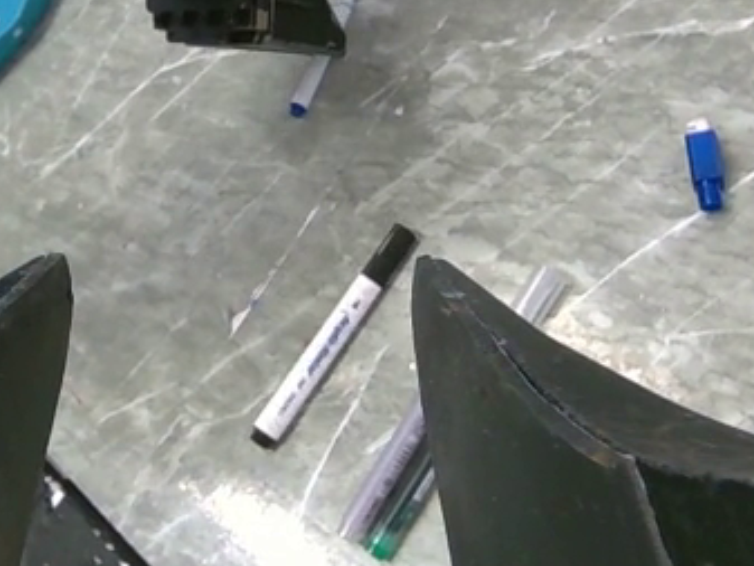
A person stands in front of the camera, facing it. Which of their hands, left or right, is nearer to the small blue pen cap near column 705, row 153?

left

Project the centers of the small blue pen cap near column 705, row 153 and the black pen cap near column 401, row 240 onto the image's horizontal axis. Which end of the resulting interval, right or left, comes from the black pen cap near column 401, row 240?

left

